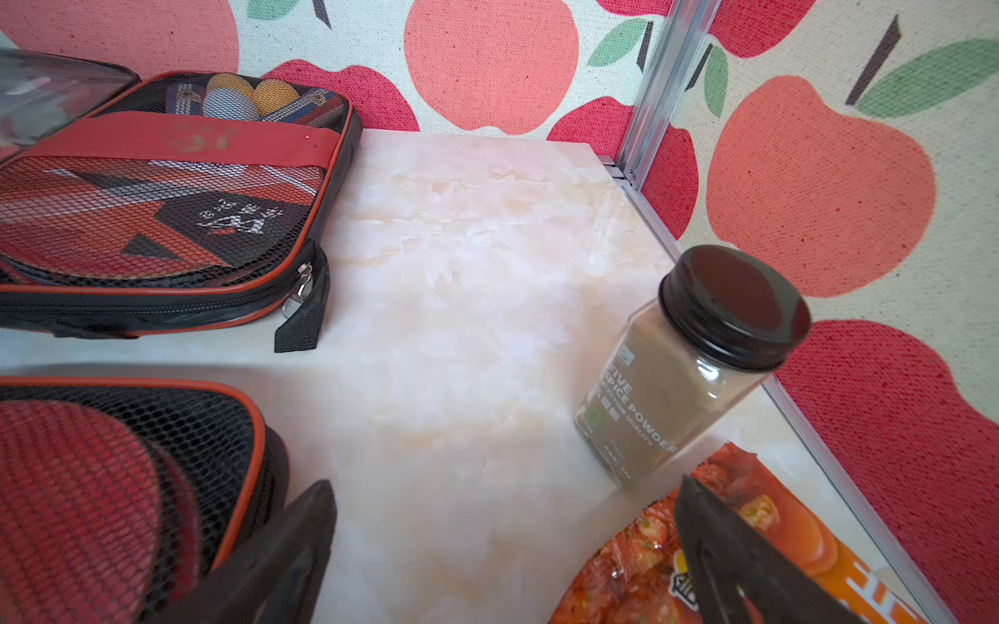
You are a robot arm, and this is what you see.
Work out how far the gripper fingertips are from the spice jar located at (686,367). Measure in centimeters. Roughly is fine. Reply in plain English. 7 cm, roughly.
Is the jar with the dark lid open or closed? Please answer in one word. Closed
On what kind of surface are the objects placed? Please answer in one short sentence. The objects are on a pale, marble-patterned surface.
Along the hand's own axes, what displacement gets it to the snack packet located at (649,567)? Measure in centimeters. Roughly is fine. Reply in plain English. You'd move 6 cm to the right, 6 cm down and 2 cm forward.
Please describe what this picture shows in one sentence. The picture shows two black mesh cases with orange trim holding paddles, one of them also containing balls, alongside a jar of spice powder and an orange-red food packet, with dark gripper fingers at the lower edge.
